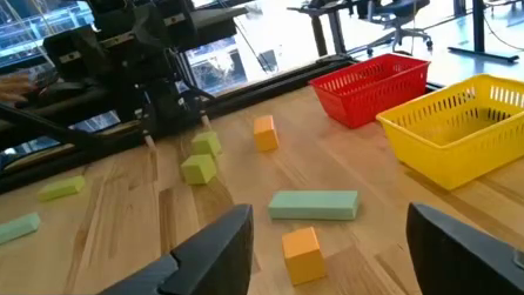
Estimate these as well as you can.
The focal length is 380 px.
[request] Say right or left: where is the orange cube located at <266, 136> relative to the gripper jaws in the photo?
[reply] left
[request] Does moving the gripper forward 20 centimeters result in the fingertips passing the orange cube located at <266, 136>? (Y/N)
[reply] N
